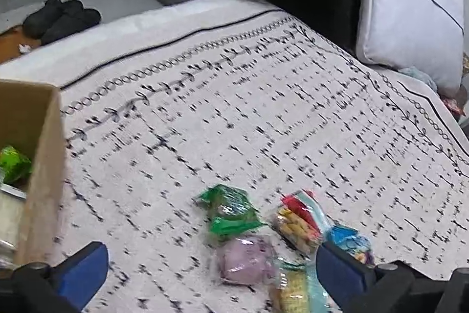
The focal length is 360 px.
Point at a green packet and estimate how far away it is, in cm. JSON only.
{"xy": [231, 212], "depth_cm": 28.4}
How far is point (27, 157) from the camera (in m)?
0.272
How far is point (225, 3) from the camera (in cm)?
55.6
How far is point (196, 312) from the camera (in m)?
0.253
